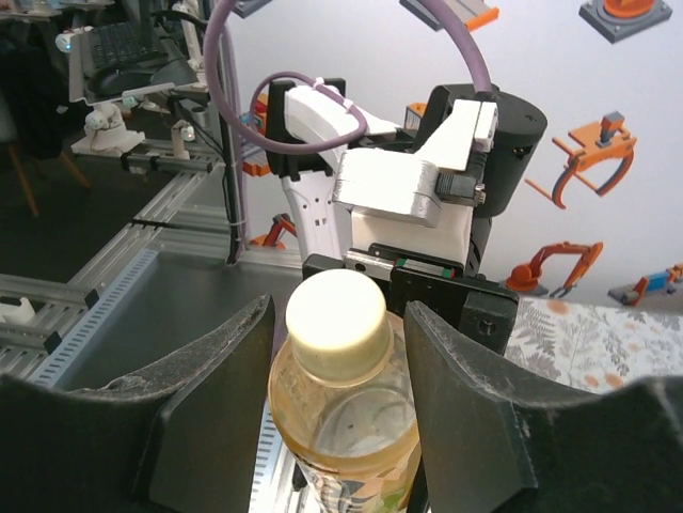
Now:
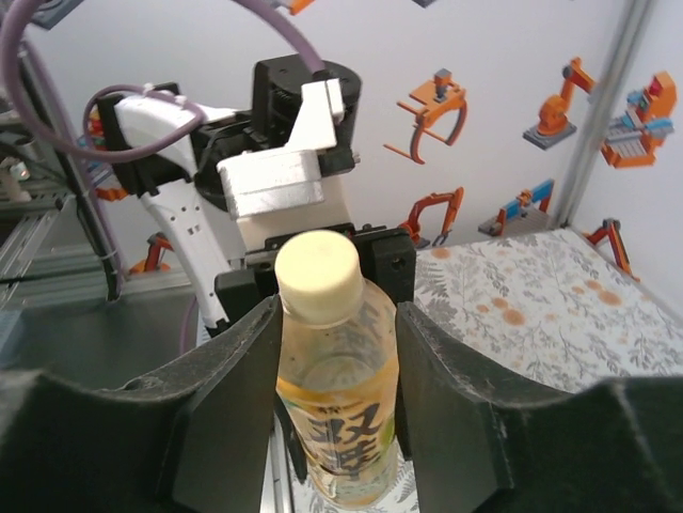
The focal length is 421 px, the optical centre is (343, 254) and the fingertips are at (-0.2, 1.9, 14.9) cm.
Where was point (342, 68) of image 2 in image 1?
[527, 105]
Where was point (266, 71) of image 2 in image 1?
[446, 96]
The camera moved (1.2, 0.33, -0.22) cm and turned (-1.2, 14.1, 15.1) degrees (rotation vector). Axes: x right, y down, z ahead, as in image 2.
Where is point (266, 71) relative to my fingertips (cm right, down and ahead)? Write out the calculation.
Same point in image 1: (446, 96)
Lens distortion: too large to triangulate
Depth ≈ 25.2 cm
Right of the camera ≈ -4.7 cm
Down from the camera ≈ -11.1 cm
Offset = (right, down, depth) - fingertips = (-4.7, -11.1, 25.2) - (-0.2, 1.9, 14.9) = (-4.5, -13.0, 10.3) cm
Between the fingers? no
